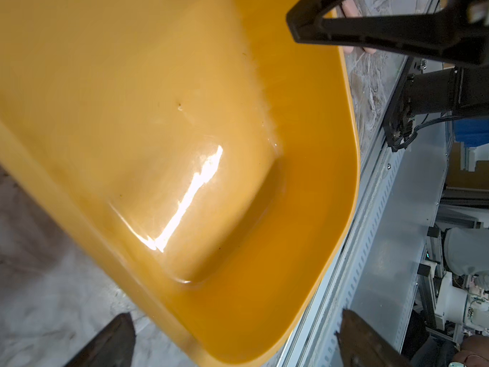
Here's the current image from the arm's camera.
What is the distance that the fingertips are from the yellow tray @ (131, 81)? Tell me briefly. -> The gap is 4.7in.
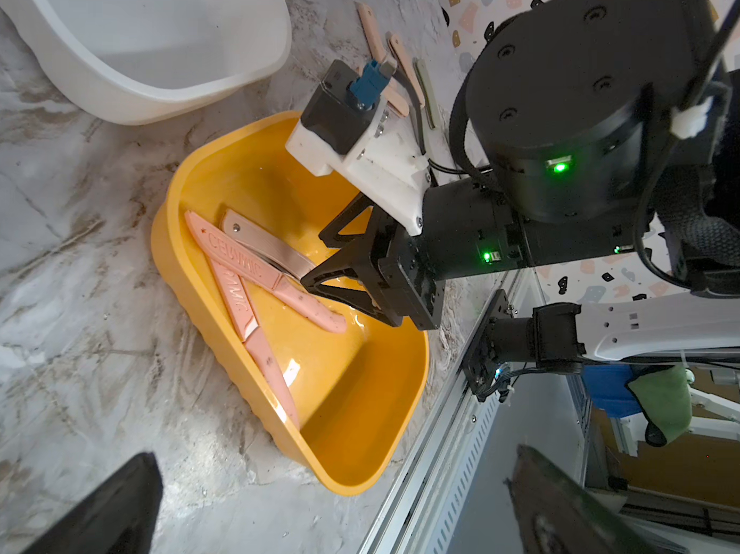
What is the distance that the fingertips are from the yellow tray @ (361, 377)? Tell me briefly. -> The gap is 9.7in.
